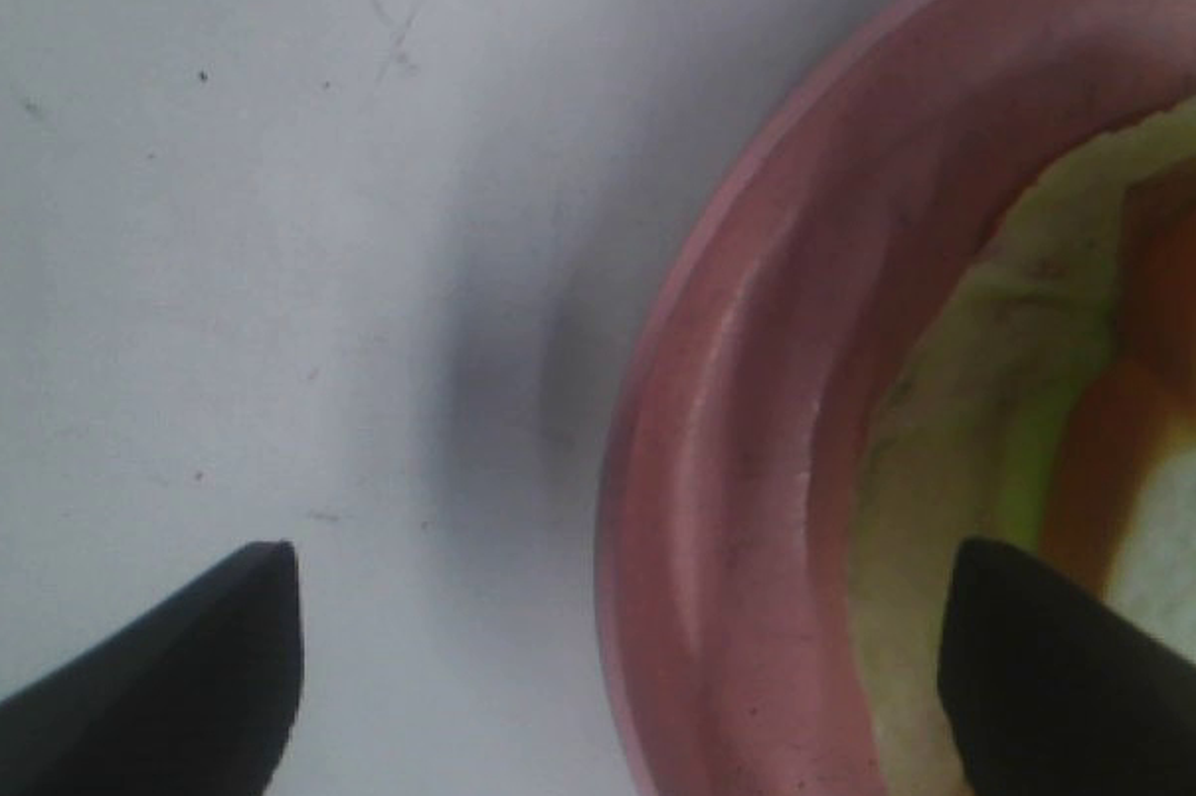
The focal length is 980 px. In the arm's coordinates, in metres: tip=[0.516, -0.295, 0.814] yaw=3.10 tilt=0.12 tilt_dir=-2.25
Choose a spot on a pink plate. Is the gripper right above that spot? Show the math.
Pink plate: at (746, 477)
Spot straight below the gripper: (596, 438)
Offset right in the image ~ 0.026 m
Offset up in the image ~ -0.005 m
Image right, in the arm's axes = (cos(yaw), sin(yaw)) = (cos(3.10), sin(3.10)) = (-0.999, 0.042)
Image up, in the arm's axes = (-sin(yaw), cos(yaw)) = (-0.042, -0.999)
Move = offset right * image right + offset up * image up = 0.026 * (-0.999, 0.042) + (-0.005) * (-0.042, -0.999) = (-0.026, 0.006) m
New position = tip + move = (0.516, -0.295) + (-0.026, 0.006) = (0.490, -0.289) m
Distance to move = sqrt((-0.026)**2 + 0.006**2) = 0.027 m
Lined up (within 0.02 m)? 0.027 >= 0.02, so no
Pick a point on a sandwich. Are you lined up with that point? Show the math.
Sandwich: at (1181, 336)
Spot straight below the gripper: (596, 438)
Offset right in the image ~ 0.078 m
Offset up in the image ~ 0.029 m
Image right, in the arm's axes = (cos(yaw), sin(yaw)) = (cos(3.10), sin(3.10)) = (-0.999, 0.042)
Image up, in the arm's axes = (-sin(yaw), cos(yaw)) = (-0.042, -0.999)
Move = offset right * image right + offset up * image up = 0.078 * (-0.999, 0.042) + 0.029 * (-0.042, -0.999) = (-0.079, -0.026) m
New position = tip + move = (0.516, -0.295) + (-0.079, -0.026) = (0.437, -0.321) m
Distance to move = sqrt((-0.079)**2 + (-0.026)**2) = 0.083 m
Lined up (within 0.02 m)? 0.083 >= 0.02, so no
